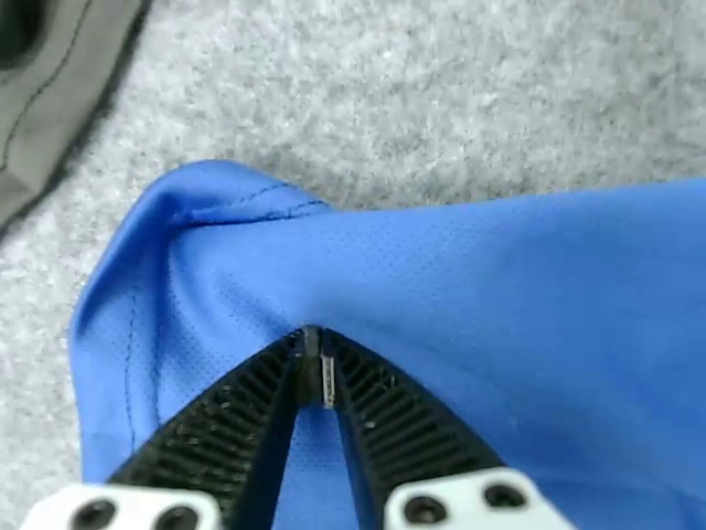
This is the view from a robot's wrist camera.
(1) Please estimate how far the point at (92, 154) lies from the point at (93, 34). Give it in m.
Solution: around 0.028 m
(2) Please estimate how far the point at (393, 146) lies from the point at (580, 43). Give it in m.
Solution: around 0.050 m
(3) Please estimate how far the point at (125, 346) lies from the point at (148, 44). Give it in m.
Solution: around 0.073 m
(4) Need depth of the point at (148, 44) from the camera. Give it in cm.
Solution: around 12.2 cm
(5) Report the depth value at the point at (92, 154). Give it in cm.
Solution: around 12.4 cm
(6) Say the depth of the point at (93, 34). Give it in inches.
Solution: around 4.8 in
